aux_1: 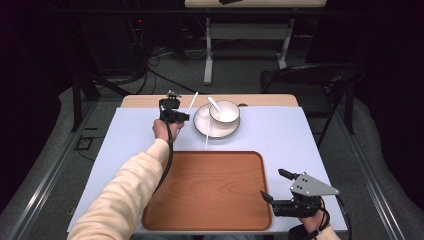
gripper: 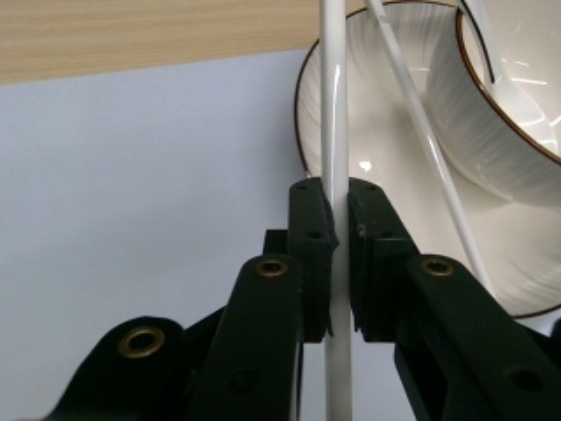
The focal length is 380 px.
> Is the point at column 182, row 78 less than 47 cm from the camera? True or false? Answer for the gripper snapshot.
True
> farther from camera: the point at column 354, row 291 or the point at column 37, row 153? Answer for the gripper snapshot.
The point at column 37, row 153
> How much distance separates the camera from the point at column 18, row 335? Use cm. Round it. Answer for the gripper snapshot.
15 cm
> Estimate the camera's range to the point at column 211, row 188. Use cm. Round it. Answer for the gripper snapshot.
18 cm
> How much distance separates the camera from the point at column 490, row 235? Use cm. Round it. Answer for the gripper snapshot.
19 cm
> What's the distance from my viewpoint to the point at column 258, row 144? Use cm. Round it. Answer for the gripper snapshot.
20 cm
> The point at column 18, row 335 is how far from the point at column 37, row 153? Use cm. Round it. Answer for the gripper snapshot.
8 cm
